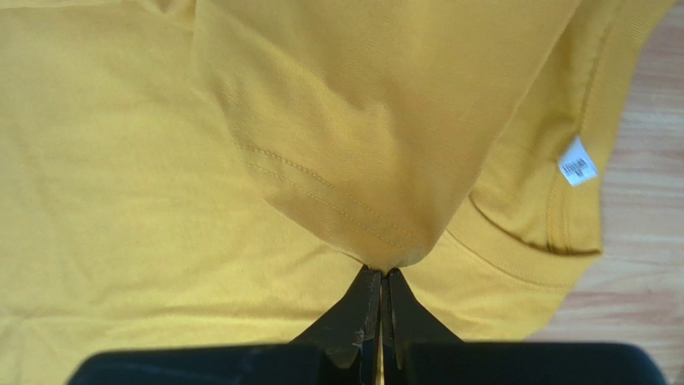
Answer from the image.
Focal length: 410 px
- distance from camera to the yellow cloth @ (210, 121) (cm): 19.1
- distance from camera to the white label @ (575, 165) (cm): 18.1
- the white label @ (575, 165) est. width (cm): 1.4
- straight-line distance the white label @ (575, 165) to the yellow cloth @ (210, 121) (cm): 16.9
